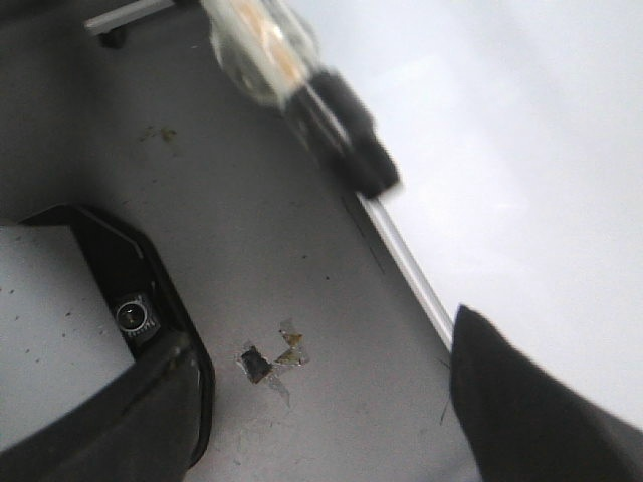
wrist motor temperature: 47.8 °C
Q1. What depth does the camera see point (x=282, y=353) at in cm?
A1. 93.7 cm

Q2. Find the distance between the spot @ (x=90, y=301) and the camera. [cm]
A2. 71.7 cm

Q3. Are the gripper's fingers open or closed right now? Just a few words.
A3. Open, fingers apart

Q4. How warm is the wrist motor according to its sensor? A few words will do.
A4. 47.8 °C

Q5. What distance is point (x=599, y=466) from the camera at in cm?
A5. 6.1 cm

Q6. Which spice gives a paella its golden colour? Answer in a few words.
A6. Saffron

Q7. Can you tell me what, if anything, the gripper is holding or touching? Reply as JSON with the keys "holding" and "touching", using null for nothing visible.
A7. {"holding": null, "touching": null}

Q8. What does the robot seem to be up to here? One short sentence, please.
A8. It seems to be moving over a grey surface with some items on it, but the exact task isn't clear.

